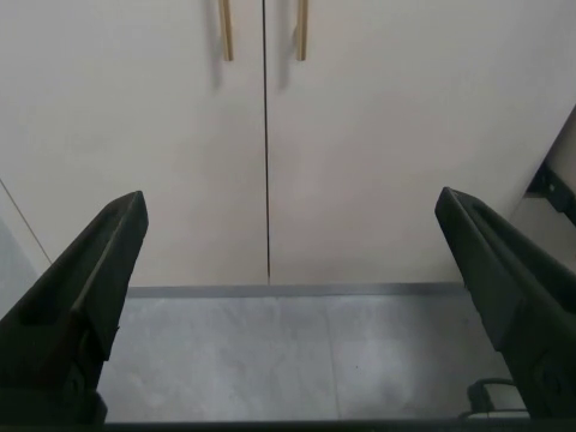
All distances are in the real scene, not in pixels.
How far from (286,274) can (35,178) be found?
0.479 metres

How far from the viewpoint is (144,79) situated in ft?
1.589

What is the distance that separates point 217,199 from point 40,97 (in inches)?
11.31

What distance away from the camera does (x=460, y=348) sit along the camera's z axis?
0.841 meters

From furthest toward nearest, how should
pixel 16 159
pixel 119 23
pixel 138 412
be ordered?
1. pixel 138 412
2. pixel 16 159
3. pixel 119 23

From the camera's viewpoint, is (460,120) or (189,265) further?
(189,265)

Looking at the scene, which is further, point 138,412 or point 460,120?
point 138,412

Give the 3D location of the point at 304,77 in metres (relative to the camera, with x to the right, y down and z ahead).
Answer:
(0.021, -0.177, 0.497)

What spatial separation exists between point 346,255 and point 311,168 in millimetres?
229

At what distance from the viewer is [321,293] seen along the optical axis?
36.77 inches

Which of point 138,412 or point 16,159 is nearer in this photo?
point 16,159

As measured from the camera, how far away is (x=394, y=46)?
18.74 inches

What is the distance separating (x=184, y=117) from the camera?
527 mm

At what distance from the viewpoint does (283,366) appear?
0.807 metres

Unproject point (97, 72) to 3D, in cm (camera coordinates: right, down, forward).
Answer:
(-23.8, -18.0, 47.3)

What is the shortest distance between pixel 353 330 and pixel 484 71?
581 mm

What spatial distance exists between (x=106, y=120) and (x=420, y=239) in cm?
56.9

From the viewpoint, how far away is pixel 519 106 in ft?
1.788

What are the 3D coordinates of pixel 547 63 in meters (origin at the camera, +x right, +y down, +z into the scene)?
(0.328, -0.193, 0.504)

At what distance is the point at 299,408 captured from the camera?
2.449ft

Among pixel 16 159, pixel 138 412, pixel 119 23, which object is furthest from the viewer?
pixel 138 412

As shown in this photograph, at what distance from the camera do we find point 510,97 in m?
0.535

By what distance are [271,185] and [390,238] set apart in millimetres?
257
